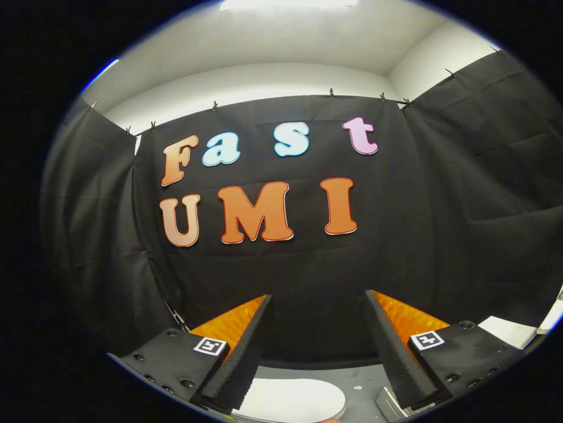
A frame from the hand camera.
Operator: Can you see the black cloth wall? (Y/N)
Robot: Y.
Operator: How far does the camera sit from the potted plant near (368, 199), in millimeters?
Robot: The camera can't see the potted plant from here.
